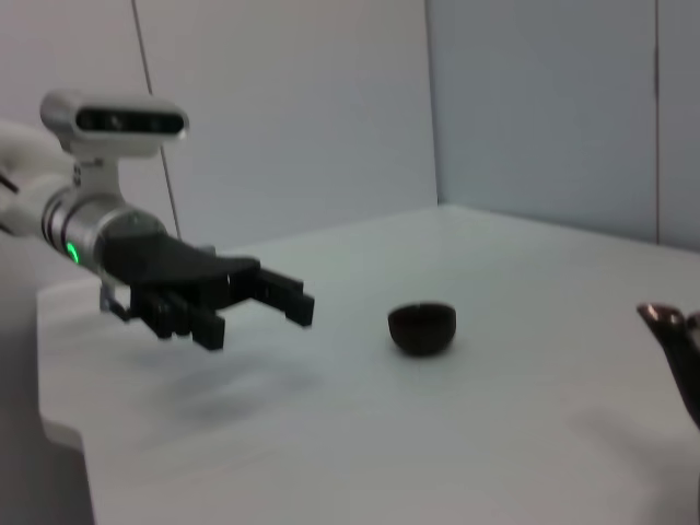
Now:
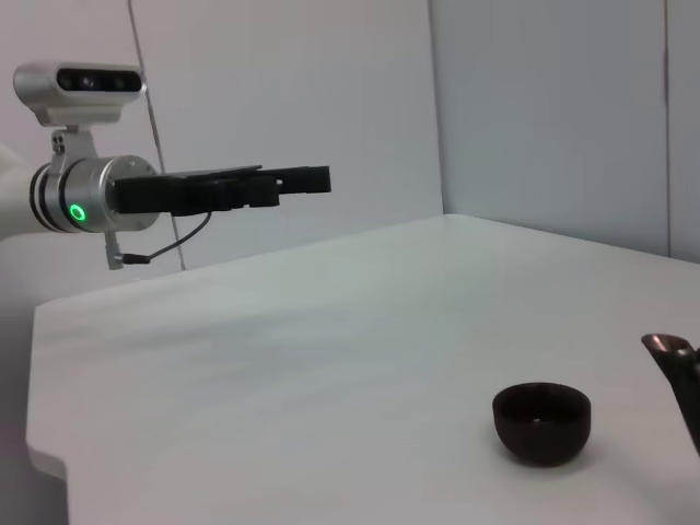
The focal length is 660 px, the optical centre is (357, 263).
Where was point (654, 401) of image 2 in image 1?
[644, 376]
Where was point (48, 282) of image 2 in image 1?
[50, 266]
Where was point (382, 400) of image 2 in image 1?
[385, 376]
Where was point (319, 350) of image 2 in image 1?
[322, 330]
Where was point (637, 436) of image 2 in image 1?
[628, 407]
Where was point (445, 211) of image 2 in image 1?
[440, 201]
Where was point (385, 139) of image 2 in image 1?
[381, 129]
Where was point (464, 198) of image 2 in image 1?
[457, 188]
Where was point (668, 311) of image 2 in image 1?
[657, 294]
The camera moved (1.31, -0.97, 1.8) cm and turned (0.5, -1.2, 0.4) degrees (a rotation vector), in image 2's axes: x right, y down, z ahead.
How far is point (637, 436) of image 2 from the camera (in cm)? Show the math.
In image 1: (628, 407)
Lens distortion: small
Without the rotation = (628, 407) rotated by (-0.5, 1.2, -0.4) degrees = (646, 412)
Parallax in y = 412 - 436 = -24 px
Pixels from centre = 412 - 263 = 149 px
Depth = (focal length * move down - pixels from centre * move ahead) / parallax = (660 * (-0.97) - 149 * 1.8) / (-24) = (-640.2 - 268.2) / (-24) = -908.4 / (-24) = 37.9 cm
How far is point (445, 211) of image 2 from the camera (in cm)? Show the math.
In image 1: (440, 201)
Lens distortion: small
Without the rotation = (440, 201) rotated by (-0.5, 1.2, -0.4) degrees = (454, 206)
Parallax in x = 454 - 445 = 9 px, too small to triangulate
Depth: about 101.2 cm
